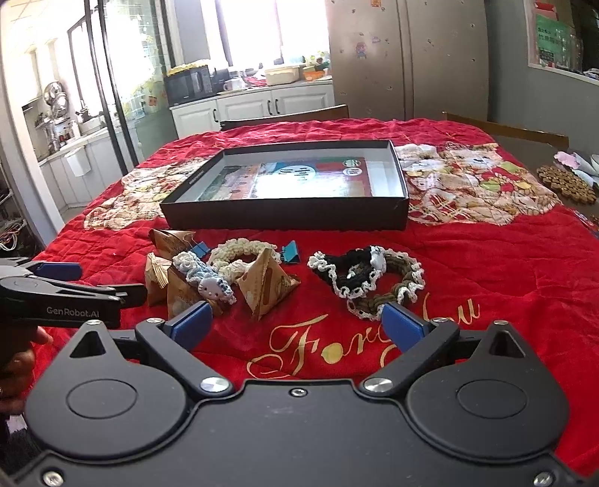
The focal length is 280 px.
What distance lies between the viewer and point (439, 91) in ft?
4.04

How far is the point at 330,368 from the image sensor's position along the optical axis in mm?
176

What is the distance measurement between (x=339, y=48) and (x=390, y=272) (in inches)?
56.54

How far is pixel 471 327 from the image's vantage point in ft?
0.59

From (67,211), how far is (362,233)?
12.791 ft

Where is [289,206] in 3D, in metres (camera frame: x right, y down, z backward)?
(-0.009, -0.032, -0.312)

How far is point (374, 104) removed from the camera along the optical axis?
1378mm

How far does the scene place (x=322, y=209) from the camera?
0.998 ft

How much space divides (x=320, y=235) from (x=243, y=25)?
2.48 m

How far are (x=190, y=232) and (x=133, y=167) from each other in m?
1.99

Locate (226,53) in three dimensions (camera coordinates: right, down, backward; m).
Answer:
(-0.638, -1.639, -2.074)

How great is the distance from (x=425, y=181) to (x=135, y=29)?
2548 millimetres

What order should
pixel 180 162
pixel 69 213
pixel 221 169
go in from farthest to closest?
pixel 69 213, pixel 180 162, pixel 221 169

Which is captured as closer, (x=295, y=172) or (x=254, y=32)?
(x=295, y=172)

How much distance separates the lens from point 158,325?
8.3 cm

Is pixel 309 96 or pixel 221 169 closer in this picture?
pixel 221 169

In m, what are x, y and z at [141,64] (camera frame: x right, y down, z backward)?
(-1.303, -1.430, -1.741)

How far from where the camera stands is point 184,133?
83.62 inches

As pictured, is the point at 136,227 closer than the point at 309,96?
Yes

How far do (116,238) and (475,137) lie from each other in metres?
0.76

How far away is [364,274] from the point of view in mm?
218

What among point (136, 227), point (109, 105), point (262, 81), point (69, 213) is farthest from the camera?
point (69, 213)

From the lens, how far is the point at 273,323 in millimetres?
217
